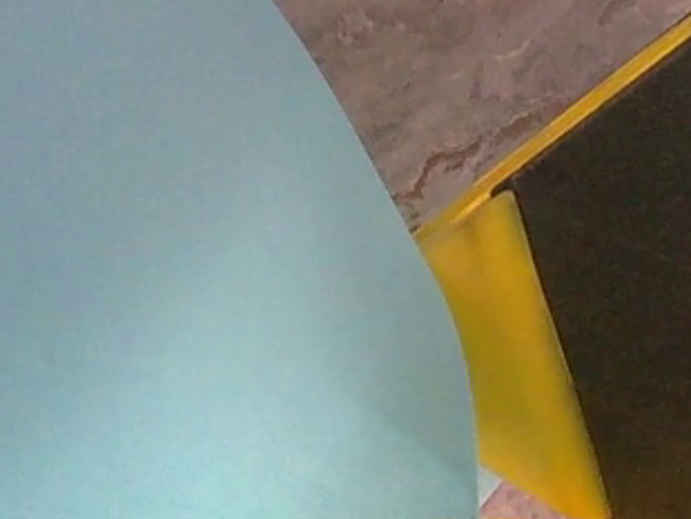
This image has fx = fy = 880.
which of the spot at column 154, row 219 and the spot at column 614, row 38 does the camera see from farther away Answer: the spot at column 614, row 38
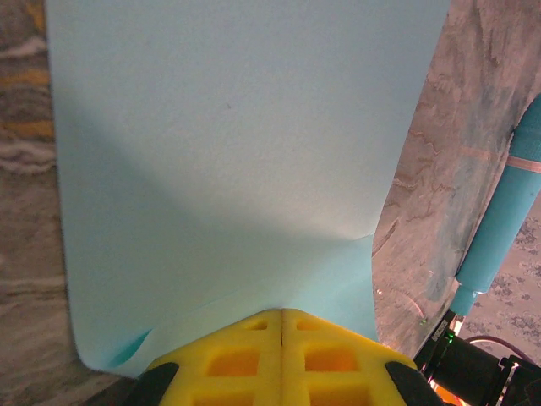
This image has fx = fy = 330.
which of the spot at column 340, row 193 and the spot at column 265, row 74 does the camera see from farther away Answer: the spot at column 340, row 193
